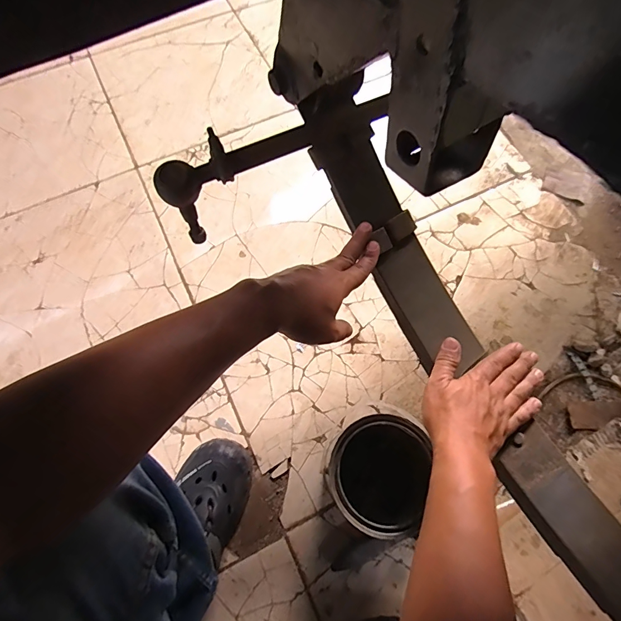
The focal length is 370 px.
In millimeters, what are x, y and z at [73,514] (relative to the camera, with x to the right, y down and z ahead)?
(-134, 115, 212)

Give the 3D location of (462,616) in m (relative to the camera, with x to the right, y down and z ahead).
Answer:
(0.101, 0.205, 0.250)

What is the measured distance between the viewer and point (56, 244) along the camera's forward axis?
777 millimetres

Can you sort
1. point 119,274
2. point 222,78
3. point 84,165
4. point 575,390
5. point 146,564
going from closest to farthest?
point 146,564
point 575,390
point 119,274
point 84,165
point 222,78

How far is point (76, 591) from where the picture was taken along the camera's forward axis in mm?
234

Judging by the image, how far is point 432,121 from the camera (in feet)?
0.763

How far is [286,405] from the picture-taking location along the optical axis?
677mm

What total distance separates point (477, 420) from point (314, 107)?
1.143 feet

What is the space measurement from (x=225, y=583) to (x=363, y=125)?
66.4 cm

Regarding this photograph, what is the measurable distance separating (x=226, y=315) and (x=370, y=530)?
0.359 meters

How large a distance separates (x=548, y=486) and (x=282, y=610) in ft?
1.398

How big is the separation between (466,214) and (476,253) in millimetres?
94

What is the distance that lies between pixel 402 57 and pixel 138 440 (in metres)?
0.286

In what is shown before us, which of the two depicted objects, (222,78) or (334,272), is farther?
(222,78)

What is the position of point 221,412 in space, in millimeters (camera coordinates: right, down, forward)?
(-159, 182, 671)

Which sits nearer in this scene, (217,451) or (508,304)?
(217,451)

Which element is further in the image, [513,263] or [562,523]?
[513,263]

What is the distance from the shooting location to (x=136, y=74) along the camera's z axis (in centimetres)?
95.8

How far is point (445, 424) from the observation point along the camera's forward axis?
36.2cm

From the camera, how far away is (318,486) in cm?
62.6

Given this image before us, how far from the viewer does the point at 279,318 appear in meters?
0.301

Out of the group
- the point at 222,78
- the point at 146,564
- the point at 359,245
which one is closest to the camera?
the point at 146,564

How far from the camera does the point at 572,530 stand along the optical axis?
383 millimetres
